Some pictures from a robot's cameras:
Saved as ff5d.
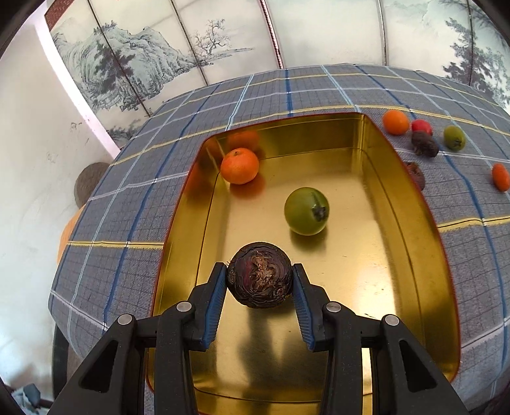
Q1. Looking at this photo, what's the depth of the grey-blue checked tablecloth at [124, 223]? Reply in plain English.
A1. Looks like 242 mm.

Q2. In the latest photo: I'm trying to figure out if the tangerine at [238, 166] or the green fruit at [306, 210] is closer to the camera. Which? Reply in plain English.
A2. The green fruit sits closer.

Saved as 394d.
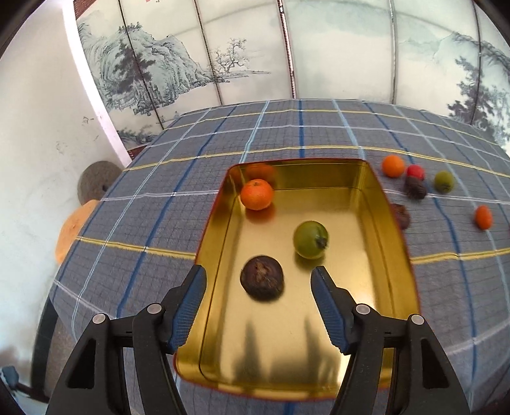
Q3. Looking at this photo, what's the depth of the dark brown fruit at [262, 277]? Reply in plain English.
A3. Roughly 165 mm.

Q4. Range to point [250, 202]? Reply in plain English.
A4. 238 mm, roughly.

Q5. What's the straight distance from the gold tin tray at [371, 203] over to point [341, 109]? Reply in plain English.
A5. Just about 381 mm.

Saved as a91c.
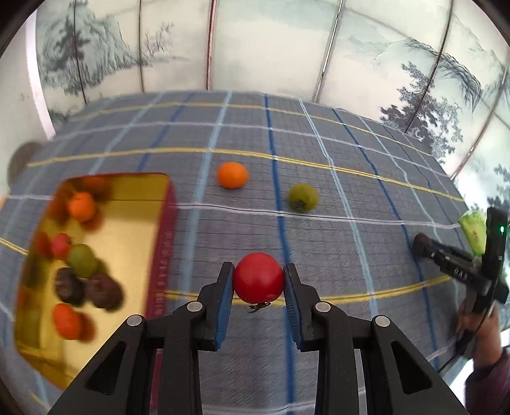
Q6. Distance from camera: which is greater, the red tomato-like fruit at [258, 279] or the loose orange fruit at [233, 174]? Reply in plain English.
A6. The loose orange fruit is the more distant one.

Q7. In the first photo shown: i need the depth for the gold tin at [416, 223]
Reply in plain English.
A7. 105 mm from the camera.

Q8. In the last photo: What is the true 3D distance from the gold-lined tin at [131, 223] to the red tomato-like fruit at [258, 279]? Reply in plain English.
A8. roughly 187 mm

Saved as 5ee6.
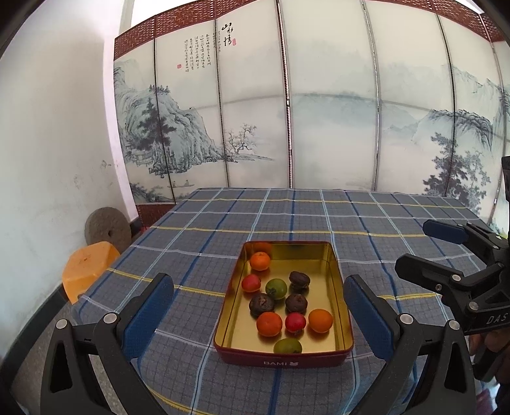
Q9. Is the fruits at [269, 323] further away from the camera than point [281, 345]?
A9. Yes

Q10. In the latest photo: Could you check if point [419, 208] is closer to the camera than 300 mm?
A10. No

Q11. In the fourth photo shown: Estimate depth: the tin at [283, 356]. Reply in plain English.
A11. It's 182 mm away.

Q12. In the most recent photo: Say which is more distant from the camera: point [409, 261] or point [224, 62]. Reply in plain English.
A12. Probably point [224, 62].

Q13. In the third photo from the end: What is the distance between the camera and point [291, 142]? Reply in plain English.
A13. Roughly 362 mm.

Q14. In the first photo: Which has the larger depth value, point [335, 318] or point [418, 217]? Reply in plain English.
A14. Point [418, 217].

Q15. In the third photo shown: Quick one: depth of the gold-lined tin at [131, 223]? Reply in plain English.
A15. Maybe 210 mm.

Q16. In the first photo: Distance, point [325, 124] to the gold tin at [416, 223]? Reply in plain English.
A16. Somewhere around 132 mm.

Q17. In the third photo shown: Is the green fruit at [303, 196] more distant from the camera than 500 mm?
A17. No

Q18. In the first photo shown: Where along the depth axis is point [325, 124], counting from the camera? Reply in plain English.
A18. Depth: 187 mm.

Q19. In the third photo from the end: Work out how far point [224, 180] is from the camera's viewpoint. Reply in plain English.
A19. 230 mm or so.

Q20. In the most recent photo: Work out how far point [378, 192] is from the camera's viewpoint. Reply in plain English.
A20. I'd estimate 725 mm.

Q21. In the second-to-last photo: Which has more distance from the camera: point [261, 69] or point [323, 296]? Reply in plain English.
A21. Point [261, 69] lies farther out.

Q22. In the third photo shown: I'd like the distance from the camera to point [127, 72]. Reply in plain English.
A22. Estimated at 791 mm.

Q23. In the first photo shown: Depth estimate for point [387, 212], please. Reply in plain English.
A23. 149 mm or so.

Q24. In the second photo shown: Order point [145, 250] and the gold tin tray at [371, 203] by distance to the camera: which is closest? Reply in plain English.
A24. It's the gold tin tray at [371, 203].

